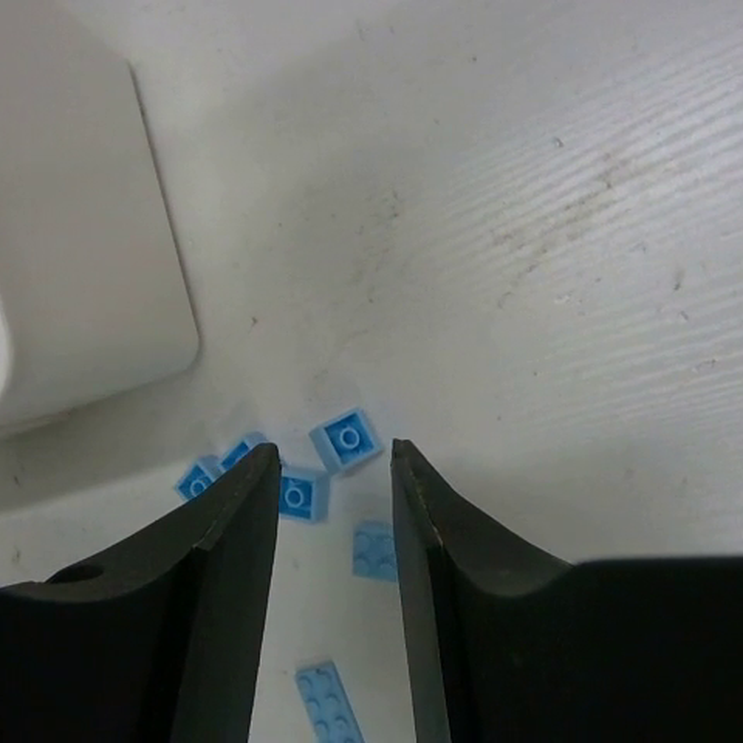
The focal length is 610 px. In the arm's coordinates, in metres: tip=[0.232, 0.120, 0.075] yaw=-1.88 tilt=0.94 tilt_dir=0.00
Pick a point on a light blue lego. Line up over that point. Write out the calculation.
Light blue lego: pixel (344, 440)
Going straight down, the gripper lands at: (402, 436)
Gap right in the image ≈ -0.016 m
Gap up in the image ≈ -0.001 m
Image right, in the arm's axes = (cos(yaw), sin(yaw)) = (cos(-1.88), sin(-1.88)) = (-0.304, -0.953)
Image up, in the arm's axes = (-sin(yaw), cos(yaw)) = (0.953, -0.304)
Move = gap right · image right + gap up · image up = -0.016 · (-0.304, -0.953) + (-0.001) · (0.953, -0.304) = (0.004, 0.016) m
New position = tip + move = (0.232, 0.120) + (0.004, 0.016) = (0.236, 0.136) m
Length of the move = √(0.004² + 0.016²) = 0.016 m
Already lined up (within 0.02 m)? 0.016 < 0.02, so yes
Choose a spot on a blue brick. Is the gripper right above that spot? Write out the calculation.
Blue brick: pixel (319, 688)
Going straight down, the gripper lands at: (402, 436)
Gap right in the image ≈ -0.031 m
Gap up in the image ≈ -0.089 m
Image right, in the arm's axes = (cos(yaw), sin(yaw)) = (cos(-1.88), sin(-1.88)) = (-0.304, -0.953)
Image up, in the arm's axes = (-sin(yaw), cos(yaw)) = (0.953, -0.304)
Move = gap right · image right + gap up · image up = -0.031 · (-0.304, -0.953) + (-0.089) · (0.953, -0.304) = (-0.075, 0.057) m
New position = tip + move = (0.232, 0.120) + (-0.075, 0.057) = (0.157, 0.177) m
Length of the move = √((-0.075)² + 0.057²) = 0.094 m
Lined up (within 0.02 m)? 0.094 ≥ 0.02, so no
